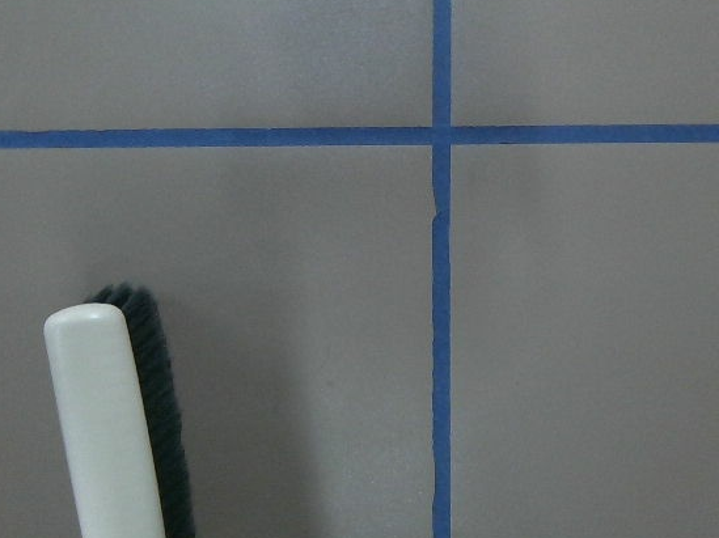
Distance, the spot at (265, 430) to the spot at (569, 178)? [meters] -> ~0.22 m
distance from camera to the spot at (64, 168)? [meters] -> ~0.33 m
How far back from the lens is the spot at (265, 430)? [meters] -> ~0.34 m
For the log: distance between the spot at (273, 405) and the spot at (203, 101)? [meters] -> ~0.17 m
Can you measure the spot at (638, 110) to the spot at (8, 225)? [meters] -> ~0.35 m
